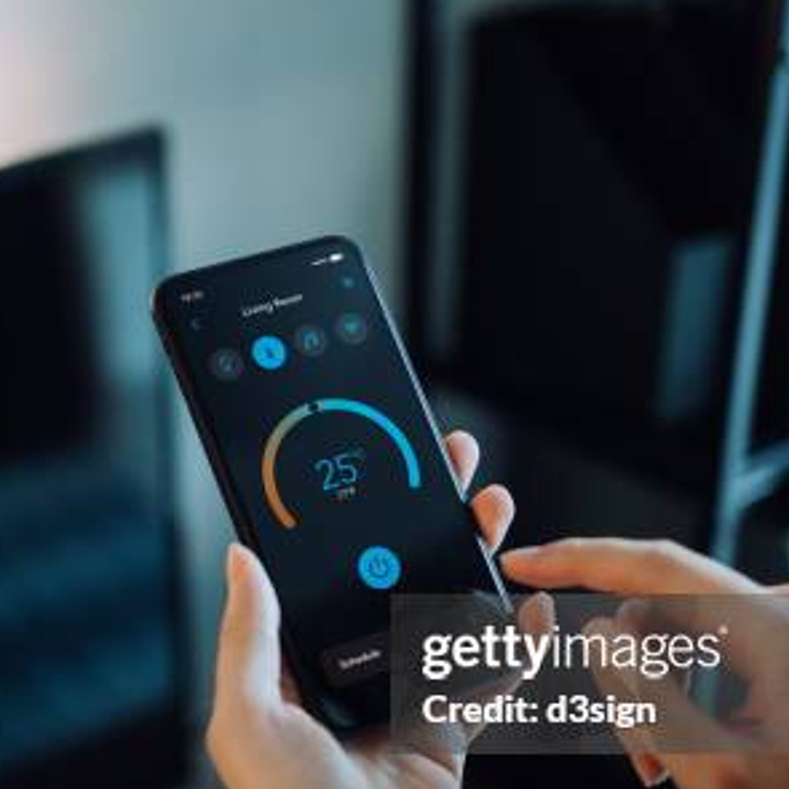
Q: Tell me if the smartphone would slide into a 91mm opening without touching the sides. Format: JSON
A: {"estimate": true}
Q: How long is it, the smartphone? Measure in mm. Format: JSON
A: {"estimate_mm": 143}
